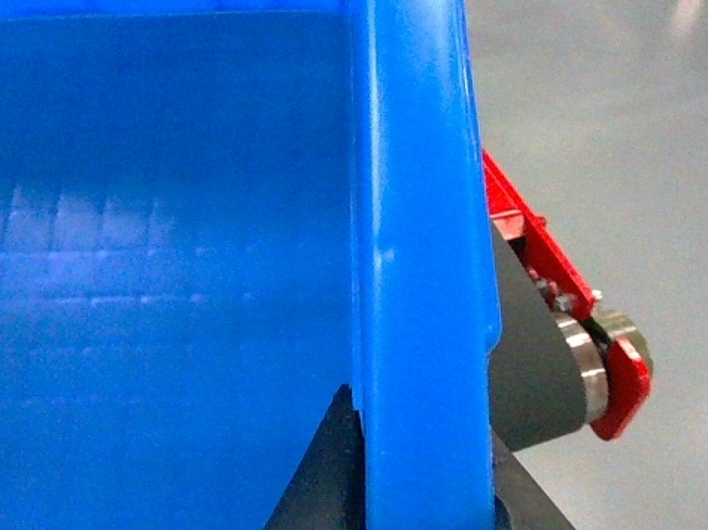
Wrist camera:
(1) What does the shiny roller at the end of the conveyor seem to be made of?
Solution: The roller seems to be made of metal.
(2) In this picture, how far from the camera is pixel column 529, row 377 in millimetres?
Solution: about 417 millimetres
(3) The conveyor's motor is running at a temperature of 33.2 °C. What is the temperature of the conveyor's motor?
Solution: The conveyor's motor is at 33.2 °C.
(4) Between pixel column 184, row 146 and the spot @ column 577, row 369, which is at greater depth?
Solution: the spot @ column 577, row 369
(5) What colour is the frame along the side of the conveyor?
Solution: The frame along the side of the conveyor is red.
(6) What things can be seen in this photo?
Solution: There is a large, smooth blue box-like object, part of a conveyor with a dark belt and an end roller, a plain grey floor, and some black gripper parts at the bottom edge.
